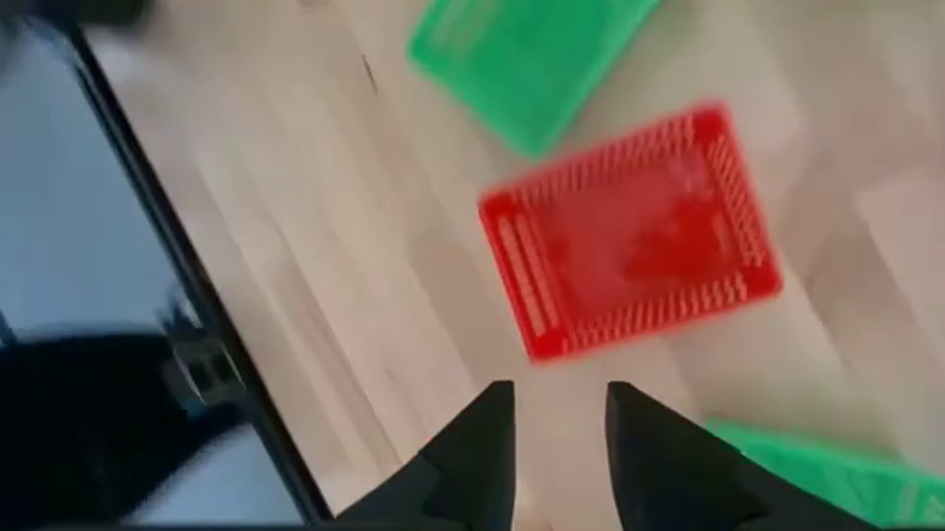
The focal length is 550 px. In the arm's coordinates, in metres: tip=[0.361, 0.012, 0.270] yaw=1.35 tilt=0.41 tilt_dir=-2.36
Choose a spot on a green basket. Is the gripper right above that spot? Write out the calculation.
Green basket: at (520, 53)
Spot straight below the gripper: (671, 280)
Gap right in the image ≈ -0.104 m
Gap up in the image ≈ 0.150 m
Image right, in the arm's axes = (cos(yaw), sin(yaw)) = (cos(1.35), sin(1.35)) = (0.219, 0.976)
Image up, in the arm's axes = (-sin(yaw), cos(yaw)) = (-0.976, 0.219)
Move = gap right × image right + gap up × image up = -0.104 × (0.219, 0.976) + 0.150 × (-0.976, 0.219) = (-0.169, -0.069) m
Target = tip + move = (0.361, 0.012) + (-0.169, -0.069) = (0.192, -0.057) m
Length of the move = √((-0.169)² + (-0.069)²) = 0.183 m
Lined up (within 0.02 m)? 0.183 ≥ 0.02, so no
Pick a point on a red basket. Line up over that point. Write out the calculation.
Red basket: at (626, 231)
Spot straight below the gripper: (671, 280)
Gap right in the image ≈ -0.031 m
Gap up in the image ≈ 0.031 m
Image right, in the arm's axes = (cos(yaw), sin(yaw)) = (cos(1.35), sin(1.35)) = (0.219, 0.976)
Image up, in the arm's axes = (-sin(yaw), cos(yaw)) = (-0.976, 0.219)
Move = gap right × image right + gap up × image up = -0.031 × (0.219, 0.976) + 0.031 × (-0.976, 0.219) = (-0.037, -0.023) m
Target = tip + move = (0.361, 0.012) + (-0.037, -0.023) = (0.324, -0.011) m
Length of the move = √((-0.037)² + (-0.023)²) = 0.044 m
Lined up before moving (within 0.02 m)? 0.044 ≥ 0.02, so no
